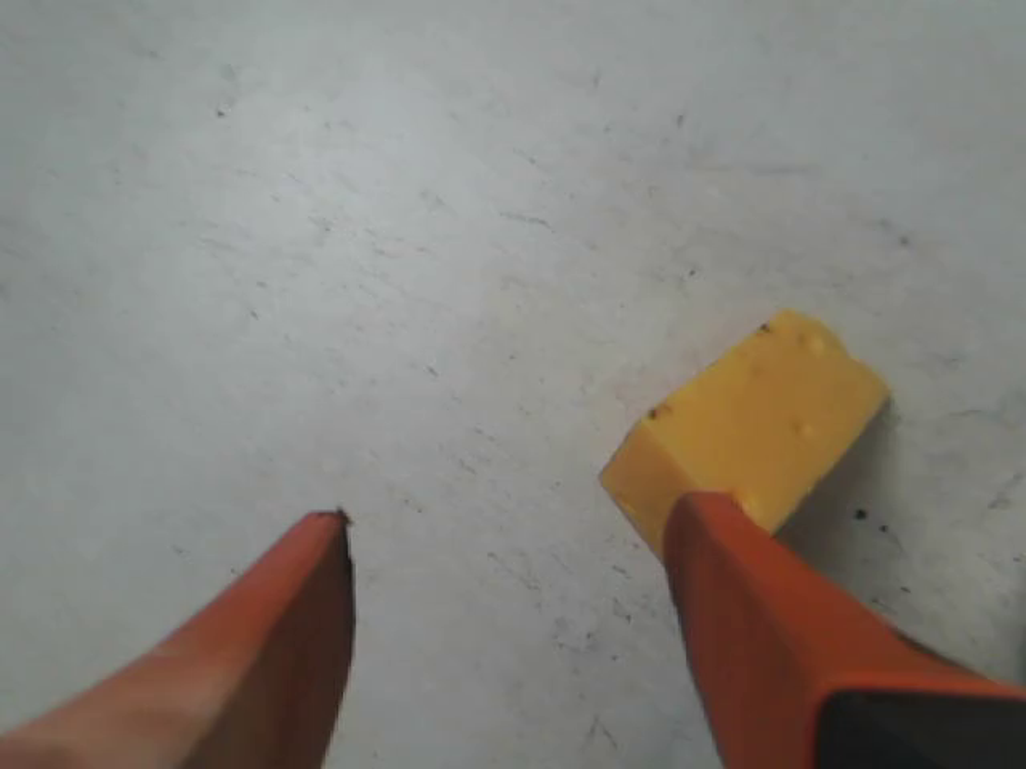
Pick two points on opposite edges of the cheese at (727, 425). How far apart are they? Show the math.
Actual span ≈ 3.3 cm
Edges: (685, 383), (802, 499)
Span in the image = sqrt((802 - 685)^2 + (499 - 383)^2) = 165 px
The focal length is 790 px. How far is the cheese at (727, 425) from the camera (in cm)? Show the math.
Depth = focal length * actual span / span in the image = 790 * 3.3 / 165 = 15.8 cm
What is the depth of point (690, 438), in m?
0.164
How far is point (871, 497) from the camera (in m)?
0.191
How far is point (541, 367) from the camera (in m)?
0.212
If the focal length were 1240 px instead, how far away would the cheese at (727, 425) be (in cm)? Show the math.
Depth = focal length * actual span / span in the image = 1240 * 3.3 / 165 = 24.8 cm
